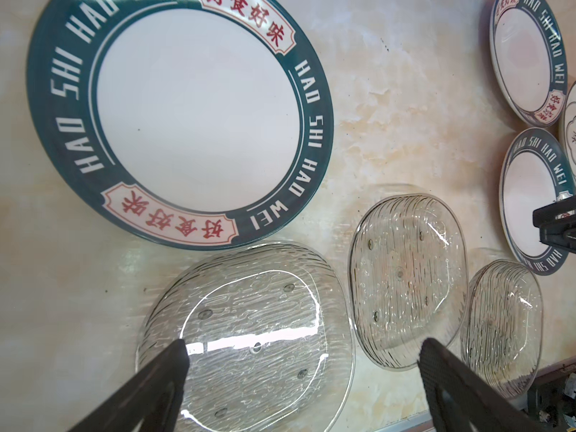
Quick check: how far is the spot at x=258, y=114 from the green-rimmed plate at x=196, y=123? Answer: roughly 44 mm
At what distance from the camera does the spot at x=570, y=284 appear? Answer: roughly 343 mm
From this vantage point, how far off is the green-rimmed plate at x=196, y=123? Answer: roughly 171 mm
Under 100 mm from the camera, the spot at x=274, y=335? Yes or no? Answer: no
